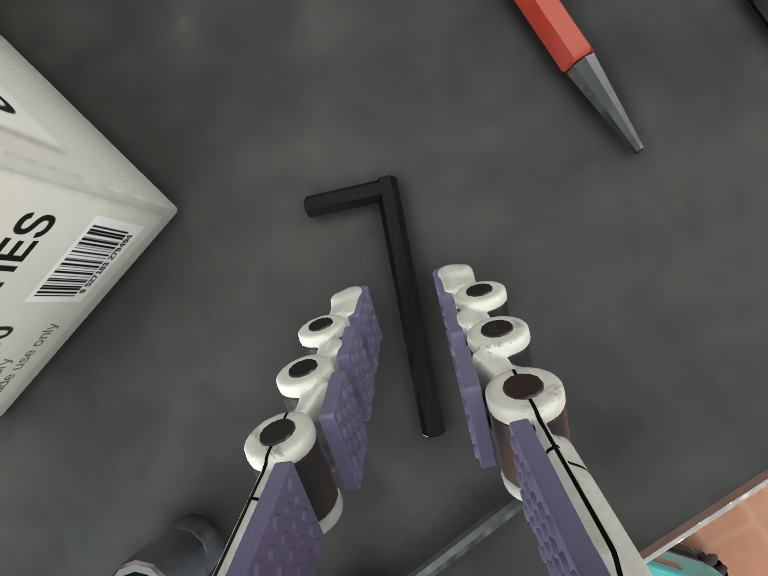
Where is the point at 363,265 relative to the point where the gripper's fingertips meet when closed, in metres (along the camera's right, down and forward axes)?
(-0.016, -0.023, 0.045)

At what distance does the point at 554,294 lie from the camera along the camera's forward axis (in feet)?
0.602

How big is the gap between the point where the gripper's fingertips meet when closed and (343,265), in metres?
0.058

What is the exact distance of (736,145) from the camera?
17.6 centimetres

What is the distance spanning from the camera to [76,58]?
21.6 cm

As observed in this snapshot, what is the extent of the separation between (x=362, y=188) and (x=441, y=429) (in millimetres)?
102

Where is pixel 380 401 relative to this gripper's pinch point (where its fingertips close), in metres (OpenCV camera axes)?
(-0.009, 0.034, 0.043)

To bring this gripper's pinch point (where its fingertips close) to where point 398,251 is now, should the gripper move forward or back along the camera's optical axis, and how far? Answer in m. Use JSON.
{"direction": "forward", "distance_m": 0.035}

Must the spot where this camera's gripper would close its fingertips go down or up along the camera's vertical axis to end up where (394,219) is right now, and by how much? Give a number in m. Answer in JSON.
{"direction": "up", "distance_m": 0.041}

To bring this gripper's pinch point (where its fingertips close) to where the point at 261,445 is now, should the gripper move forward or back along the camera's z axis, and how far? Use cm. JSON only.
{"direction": "back", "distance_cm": 5.5}

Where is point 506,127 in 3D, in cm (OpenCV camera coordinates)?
(5.0, -6.6, 18.8)

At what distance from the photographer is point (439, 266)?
190 mm

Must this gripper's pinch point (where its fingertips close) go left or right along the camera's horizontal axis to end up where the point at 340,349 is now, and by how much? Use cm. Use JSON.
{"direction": "left", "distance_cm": 1.9}

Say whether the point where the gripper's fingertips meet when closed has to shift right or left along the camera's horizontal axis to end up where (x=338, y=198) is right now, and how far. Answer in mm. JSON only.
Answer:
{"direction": "left", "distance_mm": 26}

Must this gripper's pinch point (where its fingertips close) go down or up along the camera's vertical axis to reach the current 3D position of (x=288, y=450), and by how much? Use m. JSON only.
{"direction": "down", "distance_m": 0.018}

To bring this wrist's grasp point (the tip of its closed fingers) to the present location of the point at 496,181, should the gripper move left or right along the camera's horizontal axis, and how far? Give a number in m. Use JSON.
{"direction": "right", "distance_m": 0.038}

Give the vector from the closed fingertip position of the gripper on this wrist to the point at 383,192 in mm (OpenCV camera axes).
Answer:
(-8, -52, 37)

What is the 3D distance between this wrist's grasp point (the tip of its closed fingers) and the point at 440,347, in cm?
4.5
